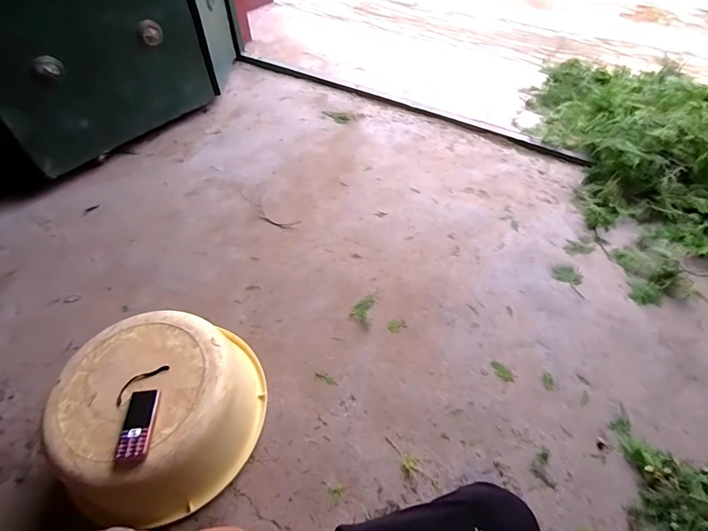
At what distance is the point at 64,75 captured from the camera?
1.19 m

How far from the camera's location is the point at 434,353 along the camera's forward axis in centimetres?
100.3

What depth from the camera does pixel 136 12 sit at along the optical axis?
4.126 feet

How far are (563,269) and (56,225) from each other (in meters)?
1.61

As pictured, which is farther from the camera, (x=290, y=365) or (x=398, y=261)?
(x=398, y=261)

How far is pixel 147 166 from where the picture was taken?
1.46m

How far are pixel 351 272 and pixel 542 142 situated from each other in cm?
88.9

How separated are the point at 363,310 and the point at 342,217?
0.33 metres

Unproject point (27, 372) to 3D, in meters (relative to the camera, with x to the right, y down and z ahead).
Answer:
(-0.851, 0.279, 1.012)

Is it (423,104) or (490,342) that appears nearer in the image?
(490,342)

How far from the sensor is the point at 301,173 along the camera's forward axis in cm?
140.3

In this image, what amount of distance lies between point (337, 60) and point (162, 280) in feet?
4.28

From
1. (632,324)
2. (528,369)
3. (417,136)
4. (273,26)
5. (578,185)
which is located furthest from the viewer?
(273,26)

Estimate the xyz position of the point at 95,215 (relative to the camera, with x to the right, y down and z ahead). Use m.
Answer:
(-0.875, -0.171, 1.315)

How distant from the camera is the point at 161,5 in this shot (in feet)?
4.25

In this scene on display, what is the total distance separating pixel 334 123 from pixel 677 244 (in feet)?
4.02

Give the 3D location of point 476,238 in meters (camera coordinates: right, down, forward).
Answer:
(0.373, -0.083, 1.182)

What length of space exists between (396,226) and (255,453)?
2.513 ft

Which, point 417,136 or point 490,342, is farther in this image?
point 417,136

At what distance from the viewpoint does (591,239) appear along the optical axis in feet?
4.00

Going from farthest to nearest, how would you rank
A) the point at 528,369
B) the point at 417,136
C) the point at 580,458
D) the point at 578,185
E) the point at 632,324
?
the point at 417,136
the point at 578,185
the point at 632,324
the point at 528,369
the point at 580,458

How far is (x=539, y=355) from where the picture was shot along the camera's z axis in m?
0.96

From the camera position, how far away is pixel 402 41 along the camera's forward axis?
2.03 meters
